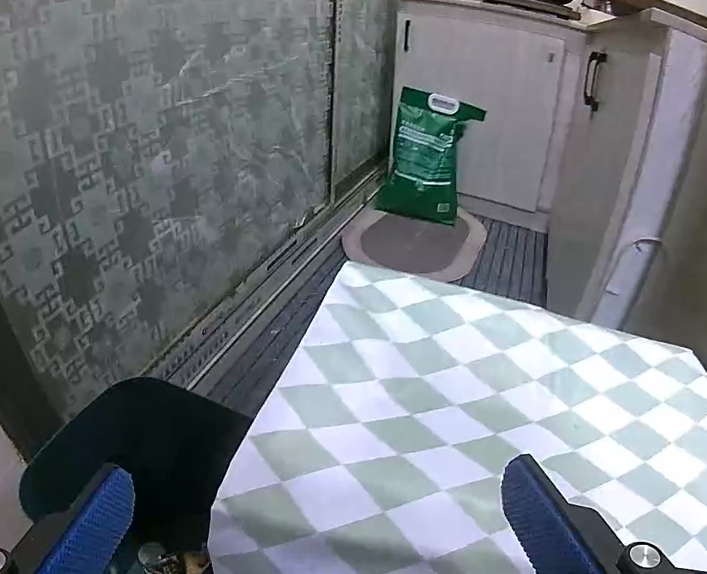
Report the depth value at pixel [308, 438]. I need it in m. 0.225
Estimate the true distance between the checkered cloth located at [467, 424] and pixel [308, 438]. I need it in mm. 93
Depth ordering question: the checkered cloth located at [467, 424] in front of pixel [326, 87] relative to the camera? Yep
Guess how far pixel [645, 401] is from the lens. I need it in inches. 10.4
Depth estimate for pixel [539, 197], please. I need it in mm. 1459
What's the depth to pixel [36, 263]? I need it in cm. 43.7
